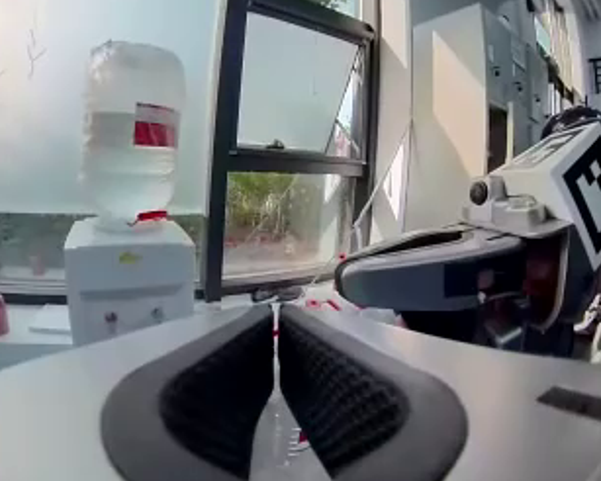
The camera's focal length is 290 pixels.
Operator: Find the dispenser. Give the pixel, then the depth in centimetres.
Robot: (128,278), 64.0 centimeters
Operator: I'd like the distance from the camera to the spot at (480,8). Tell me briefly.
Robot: About 99.7 centimeters.
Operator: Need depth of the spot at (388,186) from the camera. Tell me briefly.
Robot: The depth is 168.3 centimeters.
